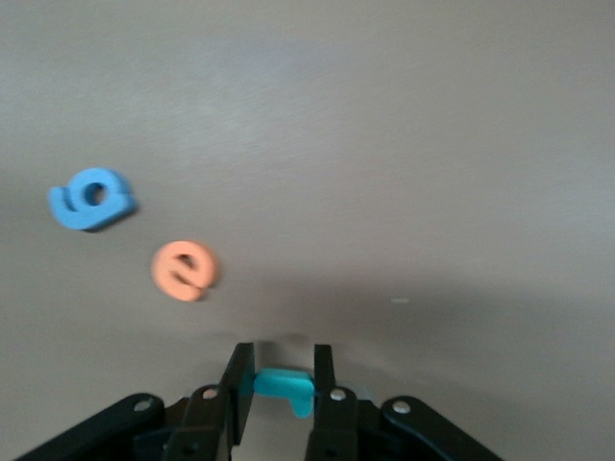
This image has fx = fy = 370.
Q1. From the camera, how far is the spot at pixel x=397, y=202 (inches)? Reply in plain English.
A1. Close to 6.5 in.

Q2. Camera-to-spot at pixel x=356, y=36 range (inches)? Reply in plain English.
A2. The depth is 6.4 in.

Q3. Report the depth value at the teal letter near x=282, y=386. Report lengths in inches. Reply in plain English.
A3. Its depth is about 5.9 in.

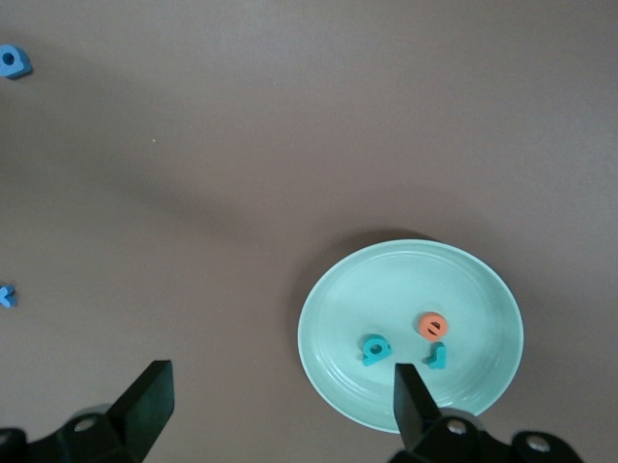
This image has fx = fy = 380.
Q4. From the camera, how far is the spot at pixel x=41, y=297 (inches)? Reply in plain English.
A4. Close to 16.2 in.

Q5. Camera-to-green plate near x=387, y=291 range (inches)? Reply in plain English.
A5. The depth is 13.7 in.

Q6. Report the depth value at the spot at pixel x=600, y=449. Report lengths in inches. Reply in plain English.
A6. Its depth is about 14.4 in.

